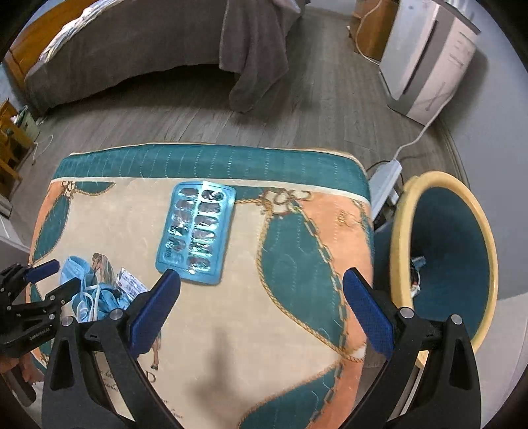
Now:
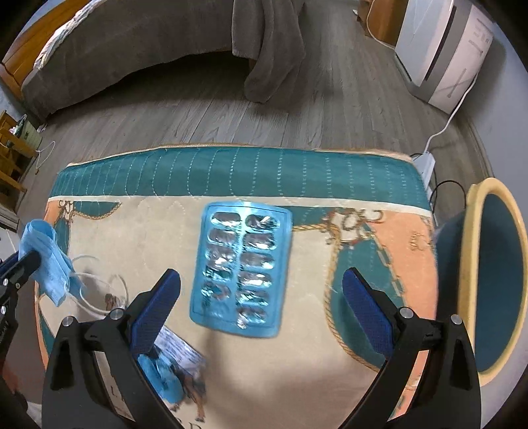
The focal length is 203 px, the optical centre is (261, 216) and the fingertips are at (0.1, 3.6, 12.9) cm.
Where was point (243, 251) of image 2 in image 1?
[197, 215]
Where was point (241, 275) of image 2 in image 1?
[194, 232]
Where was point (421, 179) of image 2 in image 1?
[362, 173]
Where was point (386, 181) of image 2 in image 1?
[317, 170]
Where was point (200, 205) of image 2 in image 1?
[173, 184]
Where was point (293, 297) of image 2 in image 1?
[233, 253]
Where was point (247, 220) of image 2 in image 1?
[203, 194]
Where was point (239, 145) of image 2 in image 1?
[209, 144]
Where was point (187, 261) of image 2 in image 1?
[160, 224]
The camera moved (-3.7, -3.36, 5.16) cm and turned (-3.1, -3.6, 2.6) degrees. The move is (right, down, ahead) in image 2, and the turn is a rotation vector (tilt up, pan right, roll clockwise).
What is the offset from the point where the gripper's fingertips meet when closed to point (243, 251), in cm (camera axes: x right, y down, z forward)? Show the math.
Match in image 1: (197, 215)
Lens distortion: small
With the camera's turn undone = (197, 215) rotated by (3.1, 3.6, -2.6) degrees = (210, 207)
Shift in y = 207 - 251 = -44 px
Pixels from centre = 207 - 216 = -9 px
Depth = (focal length * move down - pixels from centre * move ahead) / shift = (203 * (-3.36) - (-9) * 5.16) / (-44) = (-682.08 - (-46.44)) / (-44) = -635.64 / (-44) = 14.4 cm
Right of the camera = (x - centre x) * depth / focal length = (243 - 261) * 14.4 / 203 = -1.3 cm
Down from the camera = (y - centre y) * depth / focal length = (251 - 216) * 14.4 / 203 = 2.5 cm
Offset = (right, down, depth) - fingertips = (-1.3, 2.5, 14.4) - (0.1, 3.6, 12.9) = (-1.4, -1.1, 1.5) cm
Between the fingers? no
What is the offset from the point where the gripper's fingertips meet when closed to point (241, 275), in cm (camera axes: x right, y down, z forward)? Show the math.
Match in image 1: (194, 232)
Lens distortion: small
With the camera's turn undone = (194, 232) rotated by (3.1, 3.6, -2.6) degrees = (209, 223)
Shift in y = 223 - 275 = -52 px
Pixels from centre = 223 - 216 = 7 px
Depth = (focal length * move down - pixels from centre * move ahead) / shift = (203 * (-3.36) - 7 * 5.16) / (-52) = (-682.08 - 36.12) / (-52) = -718.2 / (-52) = 13.8 cm
Right of the camera ~ -1.4 cm
Down from the camera ~ 4.2 cm
Offset = (right, down, depth) - fingertips = (-1.4, 4.2, 13.8) - (0.1, 3.6, 12.9) = (-1.5, 0.6, 0.9) cm
Between the fingers? maybe
